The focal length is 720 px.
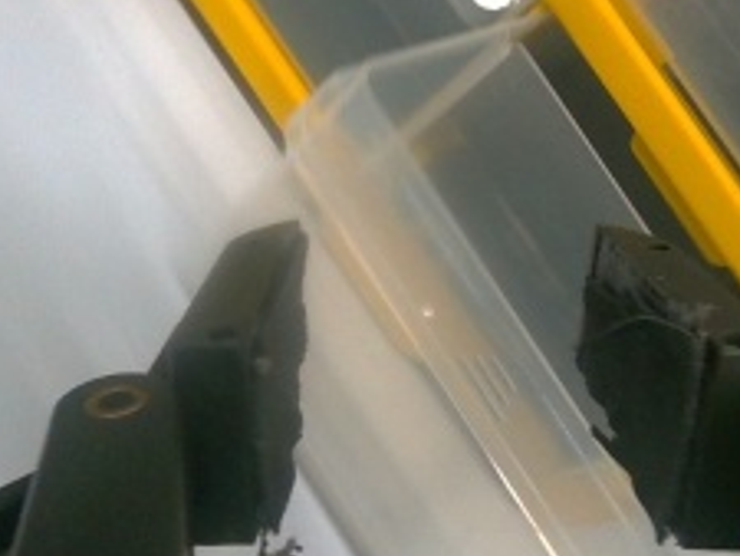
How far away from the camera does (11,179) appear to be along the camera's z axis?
19.1cm

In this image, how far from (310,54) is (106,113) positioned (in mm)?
67

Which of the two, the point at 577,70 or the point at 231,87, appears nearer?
the point at 577,70

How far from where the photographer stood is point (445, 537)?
228mm

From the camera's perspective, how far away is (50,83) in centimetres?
20.9

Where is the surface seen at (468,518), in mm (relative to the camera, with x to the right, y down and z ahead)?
(32, 78, 237)

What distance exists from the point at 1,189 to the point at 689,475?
17.8 centimetres

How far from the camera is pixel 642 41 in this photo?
0.170 metres

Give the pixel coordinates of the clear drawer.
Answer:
(468, 333)

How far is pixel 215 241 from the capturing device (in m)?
0.221

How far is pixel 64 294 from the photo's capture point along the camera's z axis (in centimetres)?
18.7

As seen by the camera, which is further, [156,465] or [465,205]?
[465,205]

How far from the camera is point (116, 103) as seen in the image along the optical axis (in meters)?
0.220

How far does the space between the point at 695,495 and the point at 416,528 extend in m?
0.156

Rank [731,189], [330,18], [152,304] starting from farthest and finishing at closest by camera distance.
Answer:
[330,18]
[152,304]
[731,189]

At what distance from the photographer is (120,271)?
0.199 m

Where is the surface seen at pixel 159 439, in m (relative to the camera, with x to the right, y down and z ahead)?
(-0.019, 0.014, 0.064)

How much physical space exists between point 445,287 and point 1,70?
15.3 centimetres
